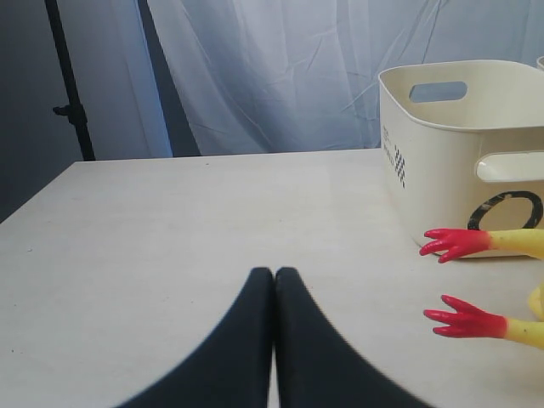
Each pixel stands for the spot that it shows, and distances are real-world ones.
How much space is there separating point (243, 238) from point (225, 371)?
0.42m

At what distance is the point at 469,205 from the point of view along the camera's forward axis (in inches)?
14.91

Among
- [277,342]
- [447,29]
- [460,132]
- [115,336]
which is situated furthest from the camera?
[447,29]

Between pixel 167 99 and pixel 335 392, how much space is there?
3.283ft

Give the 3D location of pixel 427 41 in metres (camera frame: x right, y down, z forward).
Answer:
(0.274, -0.251, 0.737)

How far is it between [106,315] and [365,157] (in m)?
0.43

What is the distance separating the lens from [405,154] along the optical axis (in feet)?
1.35

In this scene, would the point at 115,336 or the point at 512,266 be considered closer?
the point at 115,336

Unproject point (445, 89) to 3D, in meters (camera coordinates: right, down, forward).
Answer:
(0.305, -0.166, 0.736)

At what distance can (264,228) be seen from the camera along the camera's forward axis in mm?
505

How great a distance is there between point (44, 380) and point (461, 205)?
0.38 meters

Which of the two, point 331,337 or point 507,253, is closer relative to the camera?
point 331,337

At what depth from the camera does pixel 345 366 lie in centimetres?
7.0

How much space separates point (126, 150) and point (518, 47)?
936 millimetres

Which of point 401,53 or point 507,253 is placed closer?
point 507,253

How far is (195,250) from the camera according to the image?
477 mm

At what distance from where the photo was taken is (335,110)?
0.83 meters

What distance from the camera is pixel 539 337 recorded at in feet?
0.80

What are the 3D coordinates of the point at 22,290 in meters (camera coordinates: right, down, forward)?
(-0.260, 0.110, 0.442)

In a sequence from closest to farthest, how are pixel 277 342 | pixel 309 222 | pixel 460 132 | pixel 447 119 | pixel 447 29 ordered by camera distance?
pixel 277 342
pixel 460 132
pixel 309 222
pixel 447 119
pixel 447 29

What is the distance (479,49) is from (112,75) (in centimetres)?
81.1

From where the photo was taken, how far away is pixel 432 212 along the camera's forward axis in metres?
0.40

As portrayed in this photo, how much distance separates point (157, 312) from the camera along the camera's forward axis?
395mm
